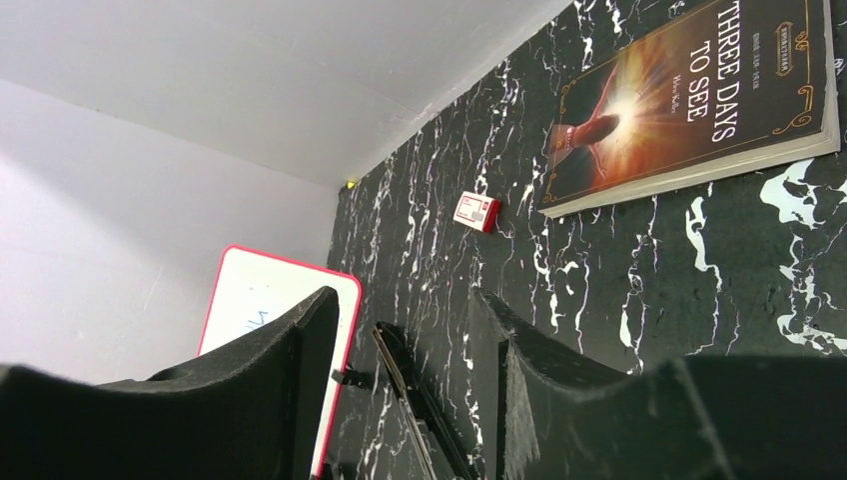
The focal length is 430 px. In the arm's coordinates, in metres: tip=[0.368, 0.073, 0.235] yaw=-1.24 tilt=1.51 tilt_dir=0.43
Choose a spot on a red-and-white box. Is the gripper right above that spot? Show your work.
Red-and-white box: at (477, 207)
Spot straight below the gripper: (735, 383)
Offset right in the picture ≈ -0.188 m
Offset up in the picture ≈ 0.247 m
Picture right, in the arm's axes = (cos(yaw), sin(yaw)) = (cos(-1.24), sin(-1.24)) = (0.325, -0.946)
Picture up, in the arm's axes = (-sin(yaw), cos(yaw)) = (0.946, 0.325)
Move = offset right × picture right + offset up × picture up = -0.188 × (0.325, -0.946) + 0.247 × (0.946, 0.325) = (0.173, 0.258) m
Goal = tip + move = (0.368, 0.073) + (0.173, 0.258) = (0.541, 0.331) m
Length of the move = √(0.173² + 0.258²) = 0.311 m
Lined up (within 0.02 m)? 0.311 ≥ 0.02, so no
